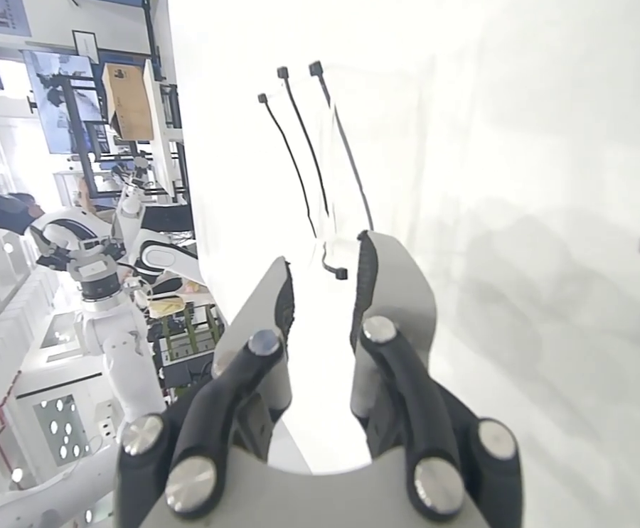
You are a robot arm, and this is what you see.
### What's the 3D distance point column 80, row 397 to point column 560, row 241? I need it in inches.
Straight line: 248.5 inches.

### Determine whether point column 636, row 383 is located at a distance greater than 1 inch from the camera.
yes

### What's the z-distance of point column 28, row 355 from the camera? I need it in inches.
It's about 193.0 inches away.

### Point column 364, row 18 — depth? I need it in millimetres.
159 millimetres or so.

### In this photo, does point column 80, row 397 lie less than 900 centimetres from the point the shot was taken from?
yes

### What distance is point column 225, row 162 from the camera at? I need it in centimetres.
I'd estimate 43.7 centimetres.

